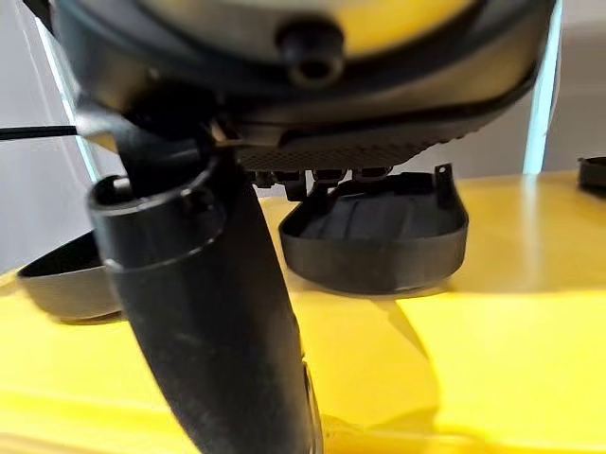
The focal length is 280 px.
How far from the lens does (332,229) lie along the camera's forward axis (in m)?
0.29

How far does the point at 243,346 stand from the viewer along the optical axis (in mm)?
53

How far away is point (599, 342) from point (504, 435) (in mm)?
70

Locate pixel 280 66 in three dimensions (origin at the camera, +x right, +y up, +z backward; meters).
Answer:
(-0.004, 0.029, -0.048)

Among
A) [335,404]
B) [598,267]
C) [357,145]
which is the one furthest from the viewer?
[598,267]

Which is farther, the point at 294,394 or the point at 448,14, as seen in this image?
the point at 294,394

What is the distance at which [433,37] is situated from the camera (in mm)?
44

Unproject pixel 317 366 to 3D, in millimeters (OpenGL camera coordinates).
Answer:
(8, -63, -137)

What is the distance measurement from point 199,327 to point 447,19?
2.44 inches

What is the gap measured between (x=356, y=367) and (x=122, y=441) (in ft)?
0.35

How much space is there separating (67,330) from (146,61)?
9.31 inches

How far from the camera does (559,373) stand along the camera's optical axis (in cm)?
11.1

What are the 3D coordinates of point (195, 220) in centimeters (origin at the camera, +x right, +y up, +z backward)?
(-1.7, 0.2, -4.6)

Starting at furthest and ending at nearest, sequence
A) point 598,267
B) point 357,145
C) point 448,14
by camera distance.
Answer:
point 598,267 → point 357,145 → point 448,14

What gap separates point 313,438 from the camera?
8.1cm

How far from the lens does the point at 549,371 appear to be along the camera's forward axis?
4.42 inches

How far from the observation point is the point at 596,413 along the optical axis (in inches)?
3.68

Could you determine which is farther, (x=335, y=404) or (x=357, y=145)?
(x=335, y=404)

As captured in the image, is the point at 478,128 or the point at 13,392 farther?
the point at 13,392

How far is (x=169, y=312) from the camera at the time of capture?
47mm

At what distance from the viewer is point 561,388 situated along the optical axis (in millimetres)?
105

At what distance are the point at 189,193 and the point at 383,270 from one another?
149 millimetres

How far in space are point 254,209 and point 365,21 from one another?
0.120 feet
